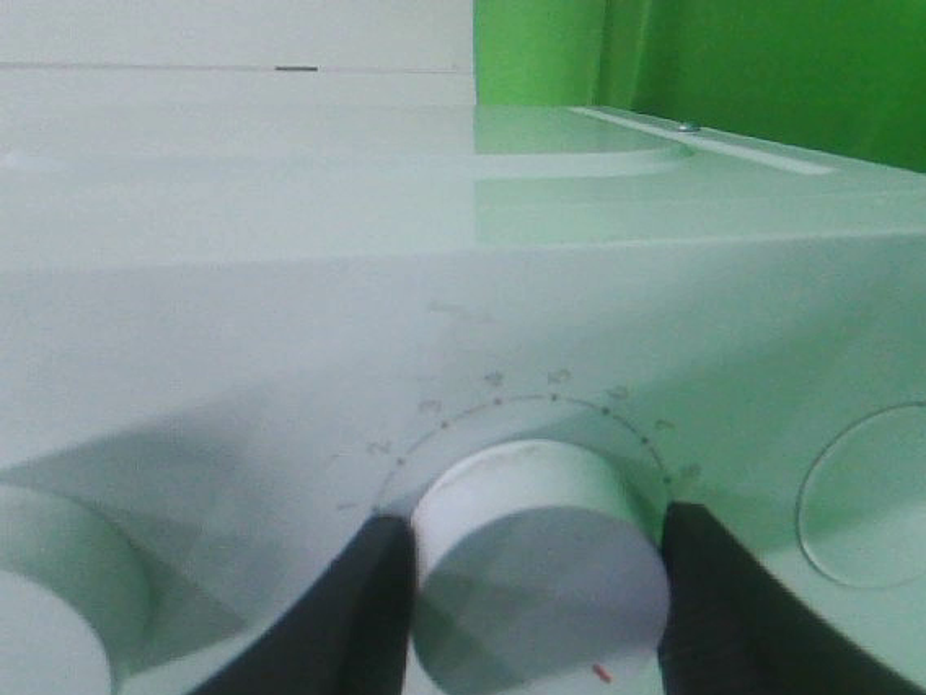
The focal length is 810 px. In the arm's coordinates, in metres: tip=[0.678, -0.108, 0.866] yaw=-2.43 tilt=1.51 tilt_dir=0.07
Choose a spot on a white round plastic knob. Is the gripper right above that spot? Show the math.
White round plastic knob: at (538, 563)
Where the gripper would land: (523, 574)
Error right in the image ≈ 0.016 m
Error up in the image ≈ 0.001 m
Image right, in the arm's axes = (cos(yaw), sin(yaw)) = (cos(-2.43), sin(-2.43)) = (-0.757, -0.653)
Image up, in the arm's axes = (-sin(yaw), cos(yaw)) = (0.653, -0.757)
Move = error right × image right + error up × image up = 0.016 × (-0.757, -0.653) + 0.001 × (0.653, -0.757) = (-0.011, -0.011) m
Goal = tip + move = (0.678, -0.108) + (-0.011, -0.011) = (0.667, -0.119) m
Distance to move = √((-0.011)² + (-0.011)²) = 0.016 m
Lined up (within 0.02 m)? 0.016 < 0.02, so yes
